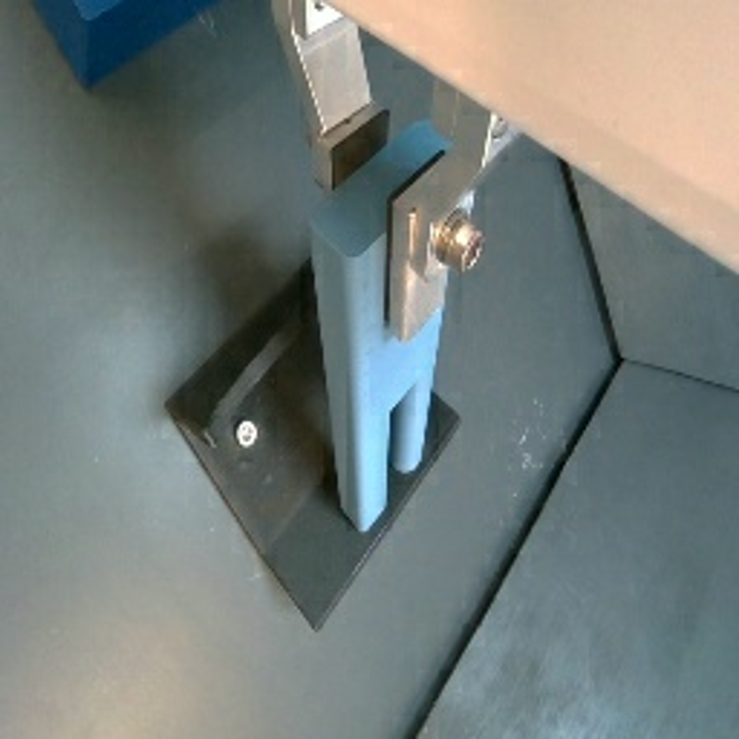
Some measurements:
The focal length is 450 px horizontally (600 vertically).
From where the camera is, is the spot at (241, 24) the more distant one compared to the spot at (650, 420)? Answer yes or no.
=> no
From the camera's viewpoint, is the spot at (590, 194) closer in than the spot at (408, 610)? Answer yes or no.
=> no
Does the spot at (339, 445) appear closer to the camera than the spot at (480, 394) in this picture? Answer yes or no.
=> yes
